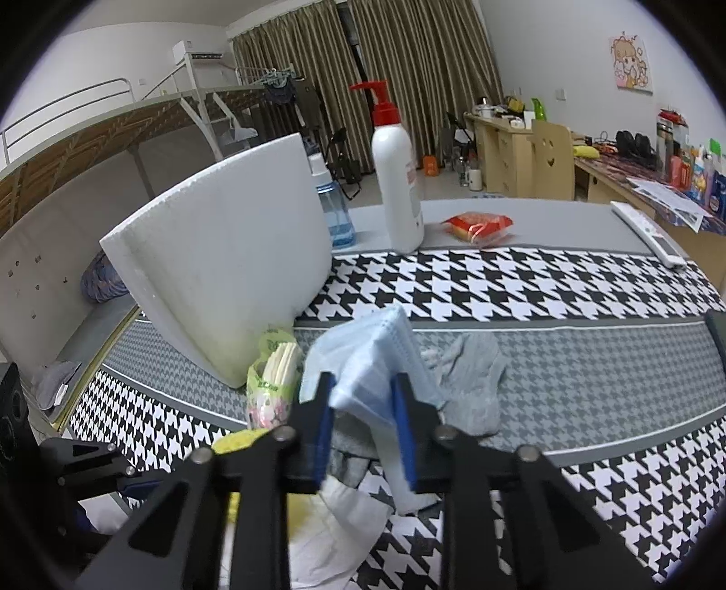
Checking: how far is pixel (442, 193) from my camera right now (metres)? Around 2.459 m.
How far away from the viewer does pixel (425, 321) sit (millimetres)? Pixel (425, 321) sits about 232 mm away.
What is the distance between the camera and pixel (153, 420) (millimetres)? Roughly 203 mm.
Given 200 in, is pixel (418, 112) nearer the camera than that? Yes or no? yes
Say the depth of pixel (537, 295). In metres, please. I'd estimate 0.223 m.
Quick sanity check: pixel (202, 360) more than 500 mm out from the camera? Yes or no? no
